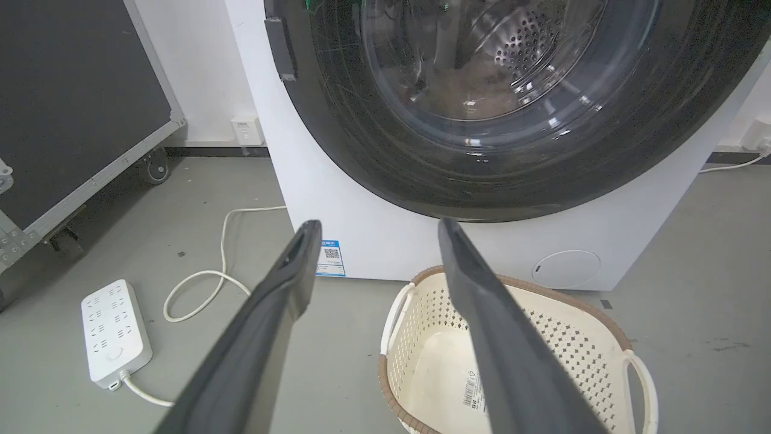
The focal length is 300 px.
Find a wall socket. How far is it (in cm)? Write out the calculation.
Pixel: (247, 128)
Opposite edges: (243, 115), (252, 146)
Apparent size = sqrt((252 - 243)^2 + (146 - 115)^2) = 32 px
Actual size: about 11.2 cm
Depth = focal length * actual size / apparent size = 300 * 11.2 / 32 = 105.0 cm
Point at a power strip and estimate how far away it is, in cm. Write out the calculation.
Pixel: (118, 351)
Opposite edges: (85, 344), (144, 326)
Apparent size = sqrt((144 - 85)^2 + (344 - 326)^2) = 62 px
Actual size: about 11.6 cm
Depth = focal length * actual size / apparent size = 300 * 11.6 / 62 = 56.1 cm
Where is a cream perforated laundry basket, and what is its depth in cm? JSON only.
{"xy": [426, 369], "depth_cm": 50.0}
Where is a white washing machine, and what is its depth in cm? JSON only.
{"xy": [523, 116], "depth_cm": 40.0}
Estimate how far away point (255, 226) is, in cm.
82.1
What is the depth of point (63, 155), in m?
0.674
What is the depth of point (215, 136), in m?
1.109
